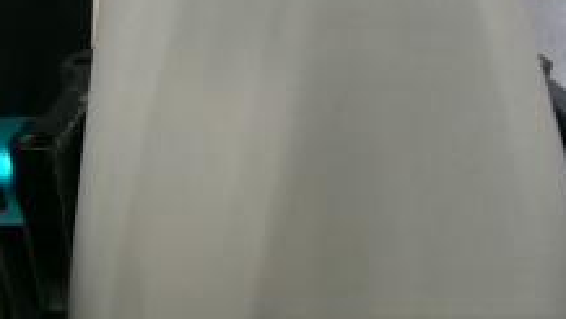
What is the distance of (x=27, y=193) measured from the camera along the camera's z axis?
8.3 cm

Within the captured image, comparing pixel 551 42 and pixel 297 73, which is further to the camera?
pixel 551 42

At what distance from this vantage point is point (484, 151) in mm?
75

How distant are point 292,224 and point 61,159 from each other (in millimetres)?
37

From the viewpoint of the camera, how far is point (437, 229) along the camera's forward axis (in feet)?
0.23

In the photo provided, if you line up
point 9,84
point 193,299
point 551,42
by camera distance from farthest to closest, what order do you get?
1. point 9,84
2. point 551,42
3. point 193,299

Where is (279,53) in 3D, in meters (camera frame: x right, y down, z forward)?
(-0.001, -0.015, 0.076)

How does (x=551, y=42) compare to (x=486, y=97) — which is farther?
(x=551, y=42)

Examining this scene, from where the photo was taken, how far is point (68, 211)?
3.38 inches

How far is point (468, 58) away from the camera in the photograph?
0.257ft

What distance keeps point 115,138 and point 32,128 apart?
0.02m

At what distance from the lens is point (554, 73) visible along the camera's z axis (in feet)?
0.69

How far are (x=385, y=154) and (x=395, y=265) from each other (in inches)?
0.55

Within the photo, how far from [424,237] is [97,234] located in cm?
4.1

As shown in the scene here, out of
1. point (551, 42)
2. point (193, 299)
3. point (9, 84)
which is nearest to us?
point (193, 299)

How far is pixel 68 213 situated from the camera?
0.282 ft

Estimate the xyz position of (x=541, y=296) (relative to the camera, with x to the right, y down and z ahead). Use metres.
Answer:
(0.031, 0.016, 0.071)

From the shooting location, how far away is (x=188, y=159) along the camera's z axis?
0.07 m

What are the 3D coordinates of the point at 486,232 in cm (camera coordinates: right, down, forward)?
(2.5, 0.9, 7.2)

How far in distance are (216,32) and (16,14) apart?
32.4 cm

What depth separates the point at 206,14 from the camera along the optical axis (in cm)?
7.7

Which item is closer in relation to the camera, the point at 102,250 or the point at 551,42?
the point at 102,250
